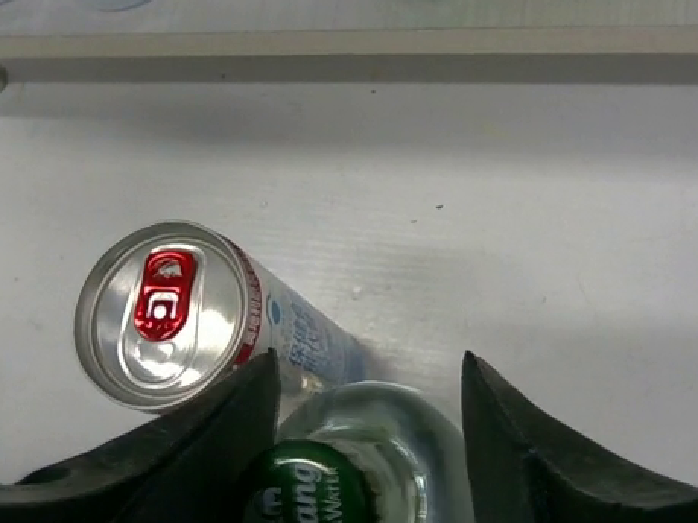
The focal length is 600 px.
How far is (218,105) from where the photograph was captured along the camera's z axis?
347mm

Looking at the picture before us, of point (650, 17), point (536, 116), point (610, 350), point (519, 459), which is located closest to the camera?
point (519, 459)

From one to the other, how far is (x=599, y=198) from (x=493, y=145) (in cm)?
5.8

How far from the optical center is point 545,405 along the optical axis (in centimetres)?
25.2

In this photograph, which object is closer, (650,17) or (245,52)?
(650,17)

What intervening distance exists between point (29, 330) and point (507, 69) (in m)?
0.29

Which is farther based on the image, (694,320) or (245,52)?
(245,52)

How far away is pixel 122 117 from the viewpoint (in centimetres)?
36.1

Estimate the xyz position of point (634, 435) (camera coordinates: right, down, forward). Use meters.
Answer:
(0.120, 0.073, 0.239)

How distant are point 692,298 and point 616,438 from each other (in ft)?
0.23

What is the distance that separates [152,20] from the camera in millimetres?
291

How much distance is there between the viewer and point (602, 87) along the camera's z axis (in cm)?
29.2

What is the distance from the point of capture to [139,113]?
1.178 ft

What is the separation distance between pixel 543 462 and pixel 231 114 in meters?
0.30

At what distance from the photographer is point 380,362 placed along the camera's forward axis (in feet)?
0.91

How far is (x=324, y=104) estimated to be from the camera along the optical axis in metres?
0.33

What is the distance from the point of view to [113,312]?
0.16 m

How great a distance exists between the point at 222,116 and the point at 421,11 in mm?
136

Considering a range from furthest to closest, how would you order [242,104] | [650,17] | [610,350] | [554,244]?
[242,104], [554,244], [610,350], [650,17]

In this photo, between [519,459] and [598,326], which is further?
[598,326]

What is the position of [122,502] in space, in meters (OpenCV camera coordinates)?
(-0.025, 0.026, 0.065)

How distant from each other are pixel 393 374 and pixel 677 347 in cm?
12.5

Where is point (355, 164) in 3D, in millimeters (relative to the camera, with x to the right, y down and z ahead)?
(4, -49, 313)
